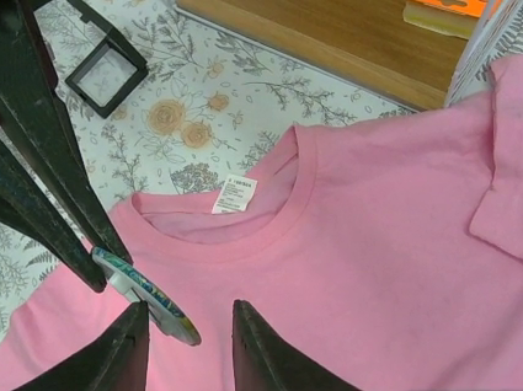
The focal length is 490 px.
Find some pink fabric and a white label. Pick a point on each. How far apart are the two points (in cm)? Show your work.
Pink fabric: pixel (412, 248), depth ≈ 38.8 cm
White label: pixel (238, 191), depth ≈ 44.0 cm
Difference across the image ≈ 14.6 cm
Depth difference = 44.0 - 38.8 = 5.2 cm
Total distance = √(difference across the image² + depth difference²) = √(14.6² + 5.2²) = 15.5 cm
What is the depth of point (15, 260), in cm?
50.2
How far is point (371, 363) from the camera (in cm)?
37.8
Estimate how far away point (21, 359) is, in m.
0.468
